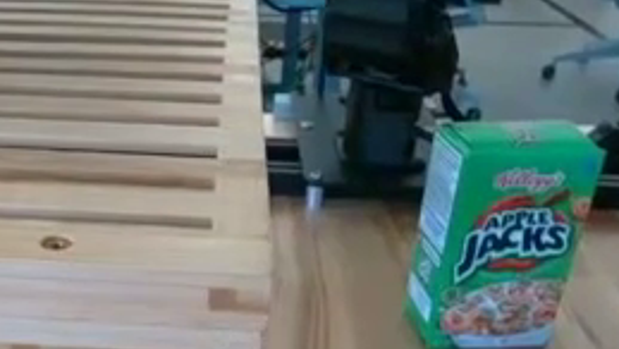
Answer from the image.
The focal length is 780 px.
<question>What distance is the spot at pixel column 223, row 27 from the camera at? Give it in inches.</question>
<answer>16.2 in</answer>
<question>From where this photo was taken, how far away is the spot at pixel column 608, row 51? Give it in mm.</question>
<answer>3890 mm</answer>
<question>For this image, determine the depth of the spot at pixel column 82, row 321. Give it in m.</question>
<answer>0.193 m</answer>
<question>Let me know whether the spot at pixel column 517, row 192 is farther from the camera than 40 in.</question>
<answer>Nope</answer>
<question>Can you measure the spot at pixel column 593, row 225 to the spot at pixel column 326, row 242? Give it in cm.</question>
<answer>20.7 cm</answer>
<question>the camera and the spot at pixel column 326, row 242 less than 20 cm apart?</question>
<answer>Nope</answer>
